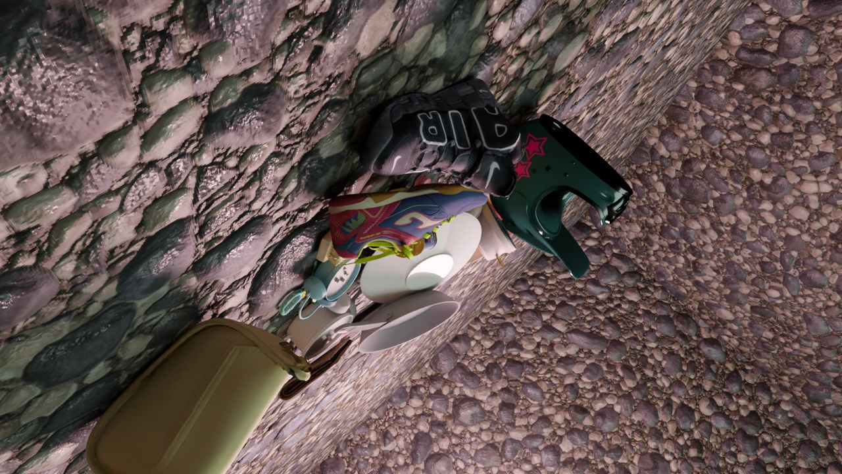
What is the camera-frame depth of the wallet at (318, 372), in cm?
99.9
